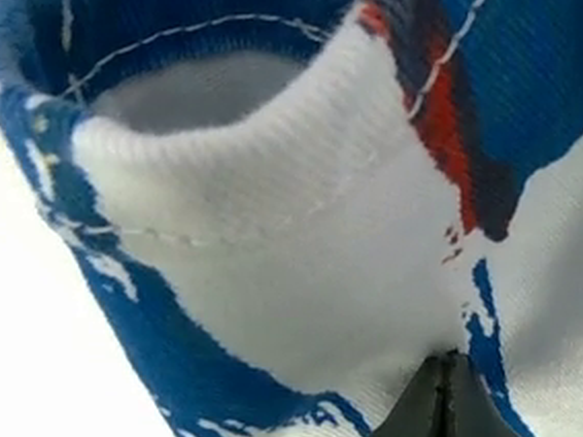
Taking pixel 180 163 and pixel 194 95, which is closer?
pixel 180 163

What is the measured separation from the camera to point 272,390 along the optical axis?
5.28 inches

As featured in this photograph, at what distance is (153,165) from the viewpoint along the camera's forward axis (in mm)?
100

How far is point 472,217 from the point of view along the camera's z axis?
132 mm

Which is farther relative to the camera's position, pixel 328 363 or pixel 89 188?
pixel 328 363

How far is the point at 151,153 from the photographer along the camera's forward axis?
0.100 meters

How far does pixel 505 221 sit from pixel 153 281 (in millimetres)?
59

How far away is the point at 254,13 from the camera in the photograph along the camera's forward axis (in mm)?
124

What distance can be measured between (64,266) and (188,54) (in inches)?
1.43

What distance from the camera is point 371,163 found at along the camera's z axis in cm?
11.4

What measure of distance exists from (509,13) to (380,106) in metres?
0.027

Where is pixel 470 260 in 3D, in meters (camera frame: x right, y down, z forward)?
(0.031, 0.007, 0.136)

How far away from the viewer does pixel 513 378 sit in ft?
0.488

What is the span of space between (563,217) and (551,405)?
0.039m

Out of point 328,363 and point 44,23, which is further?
point 328,363

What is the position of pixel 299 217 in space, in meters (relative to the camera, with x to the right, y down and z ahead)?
(0.001, 0.000, 0.111)

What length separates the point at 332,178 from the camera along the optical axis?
0.110m

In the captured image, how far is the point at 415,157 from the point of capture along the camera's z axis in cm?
11.9

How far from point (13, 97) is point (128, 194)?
1.6cm

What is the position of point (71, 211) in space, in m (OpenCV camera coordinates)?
(-0.026, -0.001, 0.106)
